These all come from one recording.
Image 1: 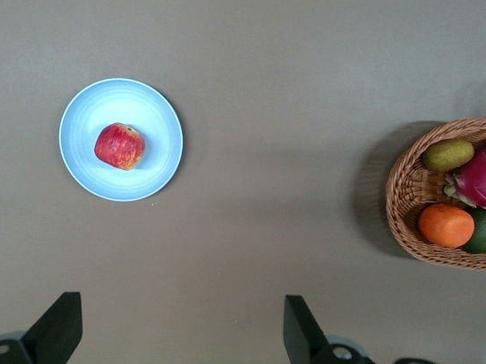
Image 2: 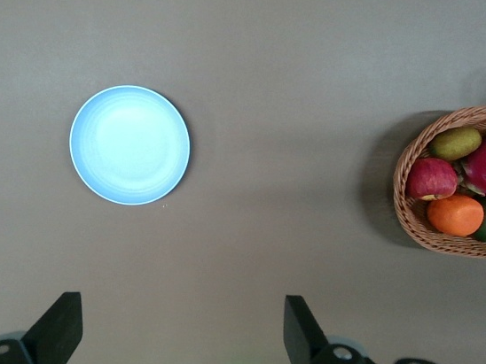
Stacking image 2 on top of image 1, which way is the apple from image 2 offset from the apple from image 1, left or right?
right
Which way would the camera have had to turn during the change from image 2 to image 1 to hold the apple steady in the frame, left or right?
left
